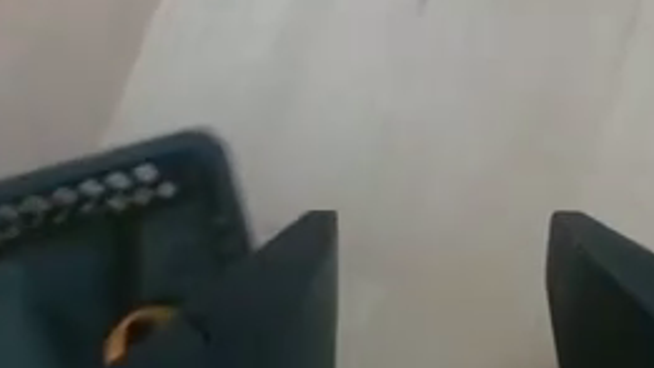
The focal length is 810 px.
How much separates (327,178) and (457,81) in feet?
0.163

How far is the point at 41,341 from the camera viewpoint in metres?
0.240

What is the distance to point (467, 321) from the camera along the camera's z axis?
0.246 m

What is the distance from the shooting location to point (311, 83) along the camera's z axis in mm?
245

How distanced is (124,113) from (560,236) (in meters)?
0.170

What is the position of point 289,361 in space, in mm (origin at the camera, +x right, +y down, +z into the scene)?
(-3, 15, 73)

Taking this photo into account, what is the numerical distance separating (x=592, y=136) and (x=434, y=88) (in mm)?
51

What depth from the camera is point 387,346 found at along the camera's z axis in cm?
24.6

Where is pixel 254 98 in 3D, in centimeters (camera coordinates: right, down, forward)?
(-2.2, -2.6, 24.4)

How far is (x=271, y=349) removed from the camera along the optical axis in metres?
0.070

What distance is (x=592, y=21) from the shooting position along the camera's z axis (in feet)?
0.811

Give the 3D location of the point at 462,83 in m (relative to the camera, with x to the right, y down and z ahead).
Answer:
(0.042, -0.031, 0.246)

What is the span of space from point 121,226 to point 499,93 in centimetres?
11.9

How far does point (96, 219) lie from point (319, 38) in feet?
0.273

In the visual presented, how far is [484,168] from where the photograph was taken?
0.809 ft

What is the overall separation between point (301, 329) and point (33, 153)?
0.609 feet

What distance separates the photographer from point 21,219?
211mm

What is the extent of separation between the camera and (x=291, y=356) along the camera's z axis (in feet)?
0.244
